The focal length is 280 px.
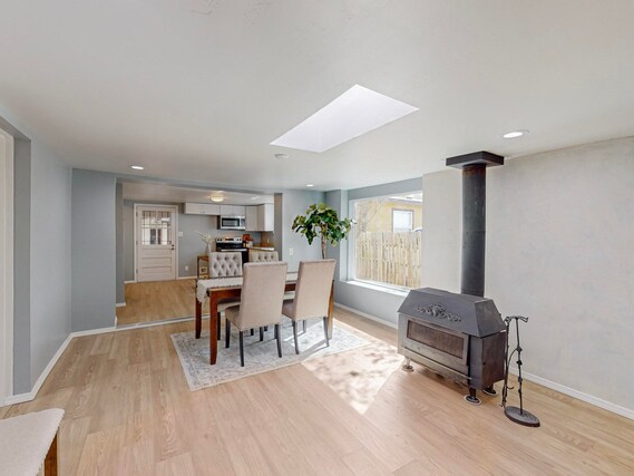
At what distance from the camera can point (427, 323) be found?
2.72 m

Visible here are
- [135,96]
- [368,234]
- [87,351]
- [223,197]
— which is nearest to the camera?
[135,96]

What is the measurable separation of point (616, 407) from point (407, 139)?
271cm

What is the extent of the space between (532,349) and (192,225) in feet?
25.0

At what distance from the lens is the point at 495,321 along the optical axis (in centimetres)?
248

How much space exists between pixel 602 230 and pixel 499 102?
163 cm

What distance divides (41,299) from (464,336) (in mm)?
3708

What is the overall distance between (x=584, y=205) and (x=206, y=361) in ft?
12.5

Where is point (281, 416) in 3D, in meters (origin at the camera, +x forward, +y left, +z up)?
(2.09, 0.28, -1.35)

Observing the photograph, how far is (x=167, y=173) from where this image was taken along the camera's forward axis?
3696 mm

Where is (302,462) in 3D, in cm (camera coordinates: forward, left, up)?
(168, 9, -135)

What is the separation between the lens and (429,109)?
182cm

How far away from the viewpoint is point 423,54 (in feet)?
4.04

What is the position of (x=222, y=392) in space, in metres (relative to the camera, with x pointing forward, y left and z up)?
(2.37, 0.82, -1.34)

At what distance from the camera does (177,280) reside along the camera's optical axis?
7379mm

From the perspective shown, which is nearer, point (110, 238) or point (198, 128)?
point (198, 128)

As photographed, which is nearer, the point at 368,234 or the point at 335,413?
the point at 335,413

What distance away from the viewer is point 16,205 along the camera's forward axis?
206cm

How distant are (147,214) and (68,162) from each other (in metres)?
4.37

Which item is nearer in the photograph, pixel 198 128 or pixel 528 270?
pixel 198 128

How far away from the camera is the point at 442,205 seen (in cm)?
362

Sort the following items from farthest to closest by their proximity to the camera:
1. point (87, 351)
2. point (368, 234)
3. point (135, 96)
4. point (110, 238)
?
point (368, 234) → point (110, 238) → point (87, 351) → point (135, 96)

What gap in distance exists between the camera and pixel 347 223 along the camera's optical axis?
4141 mm
